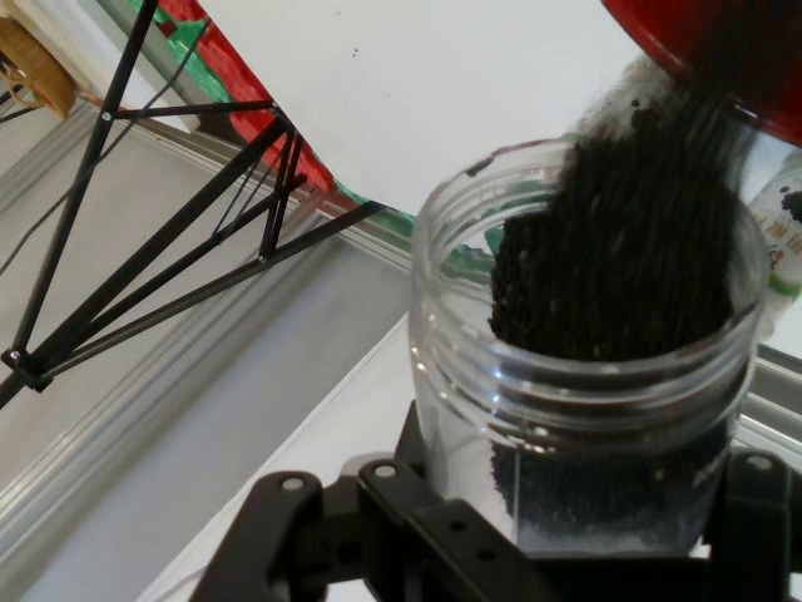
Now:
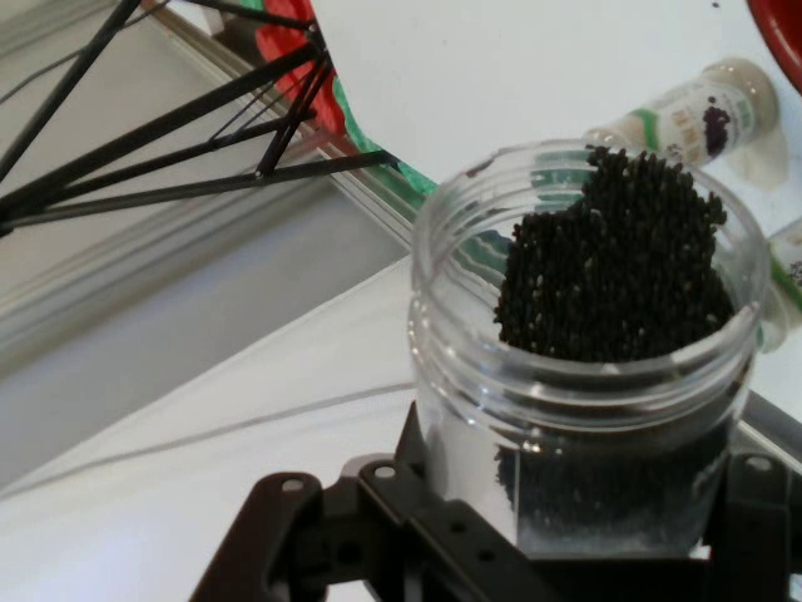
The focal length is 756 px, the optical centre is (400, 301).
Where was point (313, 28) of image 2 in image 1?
[275, 104]
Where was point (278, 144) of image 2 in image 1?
[274, 222]
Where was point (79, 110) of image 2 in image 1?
[94, 236]
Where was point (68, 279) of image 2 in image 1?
[121, 402]
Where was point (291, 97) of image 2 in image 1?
[276, 169]
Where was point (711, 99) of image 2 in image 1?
[631, 103]
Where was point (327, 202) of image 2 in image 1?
[340, 257]
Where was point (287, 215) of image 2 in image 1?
[306, 281]
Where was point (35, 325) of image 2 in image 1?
[103, 454]
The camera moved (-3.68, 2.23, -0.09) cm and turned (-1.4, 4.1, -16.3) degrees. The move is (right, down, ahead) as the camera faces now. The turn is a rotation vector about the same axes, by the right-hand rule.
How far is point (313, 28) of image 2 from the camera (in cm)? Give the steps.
Match in image 1: (275, 104)
Lens distortion: small
With the camera's turn undone = (275, 104) rotated by (1.4, -4.1, 16.3) degrees = (283, 46)
Parallax in x = 283 - 313 = -30 px
Pixels from centre = 283 - 400 = -117 px
Depth = (focal length * move right - pixels from centre * move ahead) / parallax = (756 * (-3.68) - (-117) * (-0.09)) / (-30) = (-2782.08 - 10.53) / (-30) = -2792.61 / (-30) = 93.1 cm
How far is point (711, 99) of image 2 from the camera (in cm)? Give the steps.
Match in image 1: (631, 103)
Lens distortion: small
With the camera's turn undone = (631, 103) rotated by (1.4, -4.1, 16.3) degrees = (623, 152)
Parallax in x = 623 - 711 = -88 px
Pixels from centre = 623 - 400 = 223 px
Depth = (focal length * move right - pixels from centre * move ahead) / parallax = (756 * (-3.68) - 223 * (-0.09)) / (-88) = (-2782.08 - (-20.07)) / (-88) = -2762.01 / (-88) = 31.4 cm
